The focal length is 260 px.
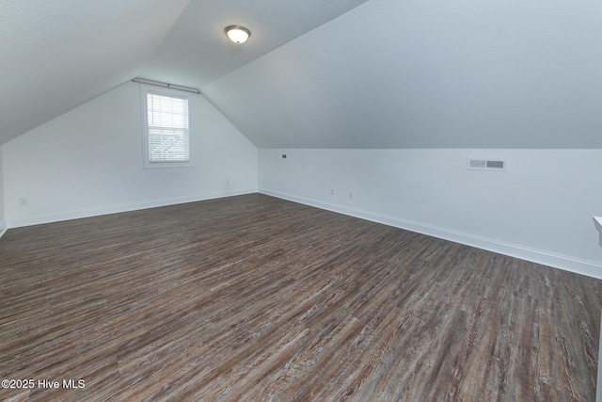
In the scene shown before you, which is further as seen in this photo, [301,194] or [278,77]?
[301,194]

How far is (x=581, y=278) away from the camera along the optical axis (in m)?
2.54

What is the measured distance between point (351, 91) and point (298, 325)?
2825 millimetres

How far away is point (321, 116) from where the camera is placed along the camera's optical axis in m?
4.13

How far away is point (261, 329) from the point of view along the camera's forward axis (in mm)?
1729

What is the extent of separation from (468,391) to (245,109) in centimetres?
509

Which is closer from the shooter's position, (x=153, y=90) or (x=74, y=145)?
(x=74, y=145)

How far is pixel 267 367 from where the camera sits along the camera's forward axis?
1.42 metres

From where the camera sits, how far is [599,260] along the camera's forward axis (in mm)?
2559

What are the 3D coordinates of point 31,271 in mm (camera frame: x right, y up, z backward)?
(-2532, -663, -2434)

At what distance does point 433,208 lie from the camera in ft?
12.1

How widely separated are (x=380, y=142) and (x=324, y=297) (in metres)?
2.80

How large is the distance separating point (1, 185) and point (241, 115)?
148 inches

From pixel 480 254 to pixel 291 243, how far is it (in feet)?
7.42

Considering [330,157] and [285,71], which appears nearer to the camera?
[285,71]

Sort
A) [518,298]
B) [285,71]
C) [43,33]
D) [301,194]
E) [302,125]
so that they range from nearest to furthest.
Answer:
[43,33]
[518,298]
[285,71]
[302,125]
[301,194]

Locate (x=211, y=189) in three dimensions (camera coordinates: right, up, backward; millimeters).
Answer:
(-2077, 261, -5988)

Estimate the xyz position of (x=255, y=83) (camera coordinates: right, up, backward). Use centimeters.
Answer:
(-74, 190, -418)

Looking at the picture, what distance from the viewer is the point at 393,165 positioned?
4086 millimetres

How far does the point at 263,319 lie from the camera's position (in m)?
1.83

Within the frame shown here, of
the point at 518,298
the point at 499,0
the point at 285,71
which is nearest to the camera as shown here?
the point at 499,0

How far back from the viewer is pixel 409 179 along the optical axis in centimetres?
392

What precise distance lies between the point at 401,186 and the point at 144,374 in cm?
375
